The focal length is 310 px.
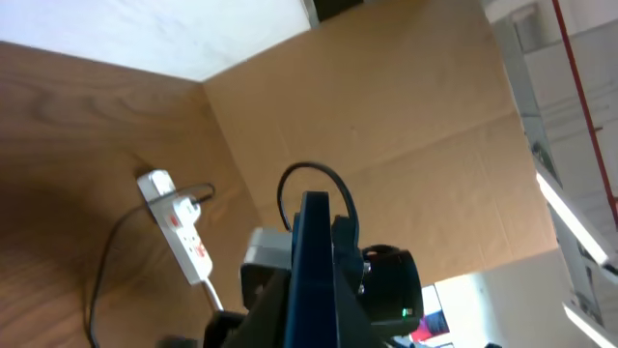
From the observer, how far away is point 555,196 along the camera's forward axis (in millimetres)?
2645

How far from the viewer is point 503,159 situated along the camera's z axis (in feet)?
2.71

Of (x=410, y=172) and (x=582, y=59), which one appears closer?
(x=410, y=172)

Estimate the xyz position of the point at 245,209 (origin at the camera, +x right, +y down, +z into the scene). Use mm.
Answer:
(-187, 99, 896)

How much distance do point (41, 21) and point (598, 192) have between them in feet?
12.13

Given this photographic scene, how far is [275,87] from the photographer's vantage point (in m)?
0.88

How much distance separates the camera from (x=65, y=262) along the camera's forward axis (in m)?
0.36

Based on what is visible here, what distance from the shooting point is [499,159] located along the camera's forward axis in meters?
0.83

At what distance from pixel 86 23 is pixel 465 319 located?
4.13 metres

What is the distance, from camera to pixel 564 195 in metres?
2.65

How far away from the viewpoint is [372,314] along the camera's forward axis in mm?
239

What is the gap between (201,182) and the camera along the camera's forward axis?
28.21 inches

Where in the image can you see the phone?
(315,261)

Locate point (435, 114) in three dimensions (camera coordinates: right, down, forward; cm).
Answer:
(33.0, -15.8, 82.9)

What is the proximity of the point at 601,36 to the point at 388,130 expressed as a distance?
9.454ft

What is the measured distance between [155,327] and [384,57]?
2.515ft

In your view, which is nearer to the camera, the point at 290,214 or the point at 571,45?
the point at 290,214

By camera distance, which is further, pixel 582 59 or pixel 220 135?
pixel 582 59
